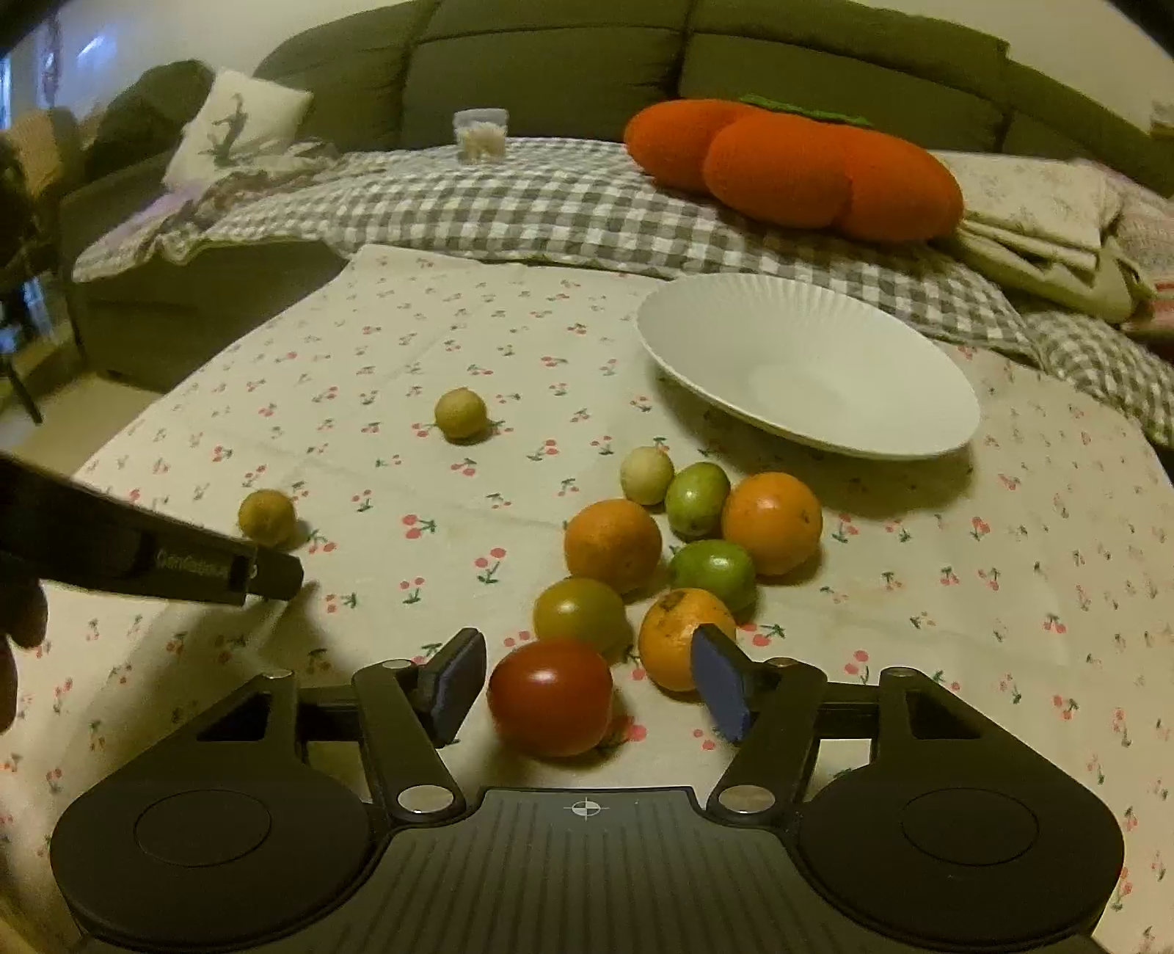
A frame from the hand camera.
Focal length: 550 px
Out of the grey checked blanket at x=514, y=206 and the red tomato at x=551, y=696, closest to the camera is the red tomato.
The real-world distance between the grey checked blanket at x=514, y=206 and the orange pumpkin-shaped cushion at x=793, y=166 is approximately 25.8 centimetres.
The breadth of the red tomato at x=551, y=696 is about 3.7 centimetres.
The empty white plate at x=844, y=323 and the red tomato at x=551, y=696 sit about 33.0 centimetres from each other.
